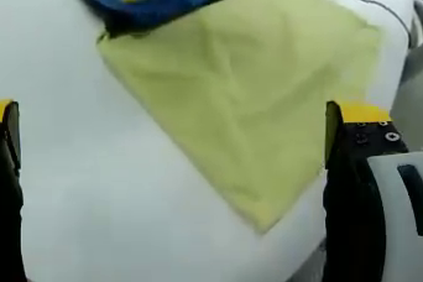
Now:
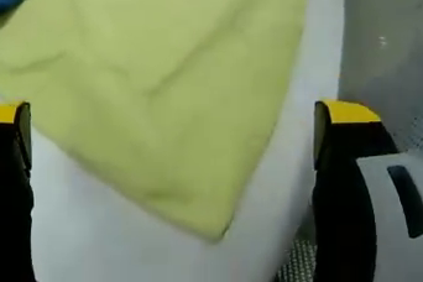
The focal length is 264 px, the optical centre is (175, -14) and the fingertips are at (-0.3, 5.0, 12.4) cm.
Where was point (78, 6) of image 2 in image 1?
[207, 45]
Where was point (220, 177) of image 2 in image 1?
[282, 189]
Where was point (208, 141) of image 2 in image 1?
[281, 162]
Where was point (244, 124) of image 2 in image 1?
[306, 157]
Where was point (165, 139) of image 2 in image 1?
[254, 153]
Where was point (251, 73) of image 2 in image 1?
[318, 126]
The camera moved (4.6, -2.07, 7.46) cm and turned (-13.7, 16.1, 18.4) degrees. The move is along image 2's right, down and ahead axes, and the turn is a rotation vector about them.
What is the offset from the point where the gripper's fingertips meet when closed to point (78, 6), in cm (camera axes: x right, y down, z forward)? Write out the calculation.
In image 1: (207, 45)
Lens distortion: too large to triangulate
Depth by eye ≈ 21.3 cm
Right of the camera ≈ -8.3 cm
Down from the camera ≈ 1.7 cm
From the fingertips = (right, down, depth) - fingertips = (-8.3, 1.7, 21.3) - (-0.3, 5.0, 12.4) = (-8.0, -3.3, 8.9) cm
If I closed now, would that point be between the fingertips? no
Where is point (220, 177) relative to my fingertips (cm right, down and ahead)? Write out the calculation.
In image 1: (282, 189)
Lens distortion: too large to triangulate
Depth by eye ≈ 11.8 cm
Right of the camera ≈ 2.5 cm
Down from the camera ≈ 10.7 cm
From the fingertips = (right, down, depth) - fingertips = (2.5, 10.7, 11.8) - (-0.3, 5.0, 12.4) = (2.8, 5.7, -0.6) cm
If I closed now, would that point be between the fingertips? no
